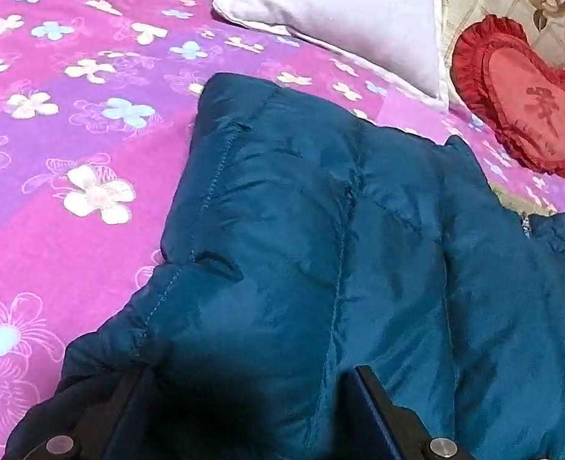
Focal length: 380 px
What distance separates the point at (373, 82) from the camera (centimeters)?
50.1 cm
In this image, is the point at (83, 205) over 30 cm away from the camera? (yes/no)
no
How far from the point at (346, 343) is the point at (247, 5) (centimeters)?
52.2 cm
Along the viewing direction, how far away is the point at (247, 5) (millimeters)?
481 mm
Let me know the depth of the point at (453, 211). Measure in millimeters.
154 mm
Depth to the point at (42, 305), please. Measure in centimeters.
13.4 cm
